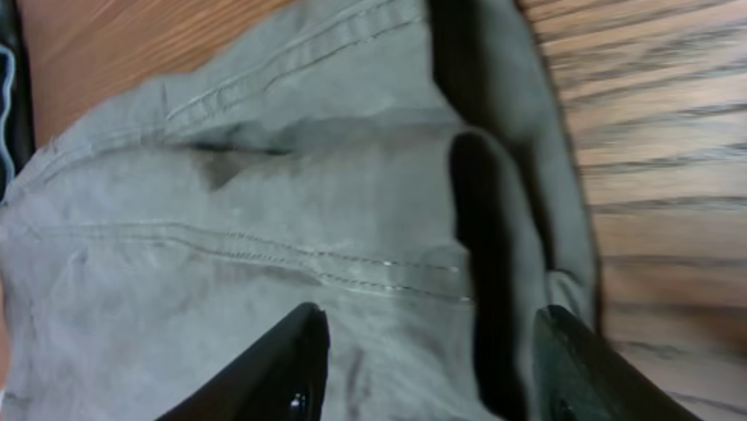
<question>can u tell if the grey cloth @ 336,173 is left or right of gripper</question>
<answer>left</answer>
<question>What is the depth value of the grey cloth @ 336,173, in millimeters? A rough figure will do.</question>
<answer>137</answer>
